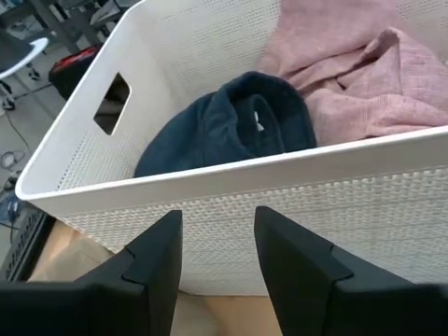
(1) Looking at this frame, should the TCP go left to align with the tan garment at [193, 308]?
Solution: yes
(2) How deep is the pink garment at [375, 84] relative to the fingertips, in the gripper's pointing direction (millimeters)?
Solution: 165 millimeters from the fingertips.
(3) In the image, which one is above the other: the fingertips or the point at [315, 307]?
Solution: In the image, the fingertips are above the point at [315, 307].
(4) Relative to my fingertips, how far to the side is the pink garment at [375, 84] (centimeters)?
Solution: Looks like 14.1 centimeters right.
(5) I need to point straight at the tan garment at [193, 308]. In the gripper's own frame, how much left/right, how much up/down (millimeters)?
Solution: It's 12 millimeters left and 193 millimeters down in the gripper's frame.
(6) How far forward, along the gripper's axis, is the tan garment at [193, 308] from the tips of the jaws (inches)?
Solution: Close to 6.2 inches.
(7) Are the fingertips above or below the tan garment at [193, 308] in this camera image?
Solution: In the camera image, the fingertips are above the tan garment at [193, 308].
